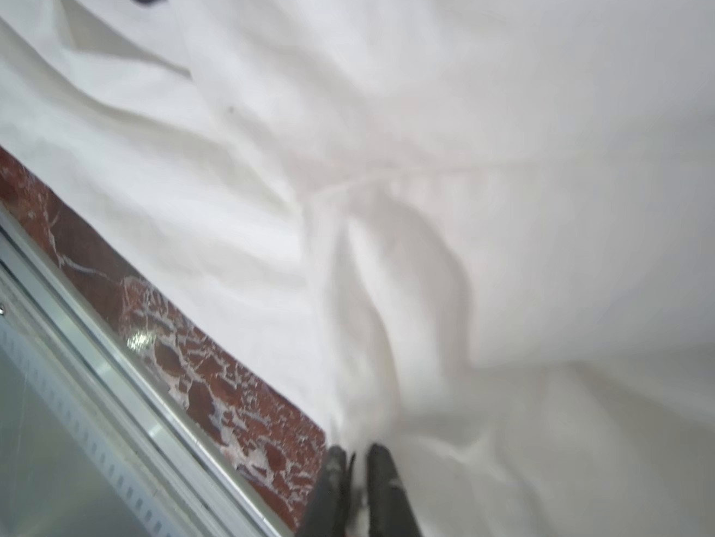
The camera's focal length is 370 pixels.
camera depth of the spot at [86, 166] - 18.5 centimetres
spatial distance the spot at [167, 338] to the spot at [400, 494] - 18.4 centimetres
camera range to the spot at [516, 257] - 11.2 centimetres
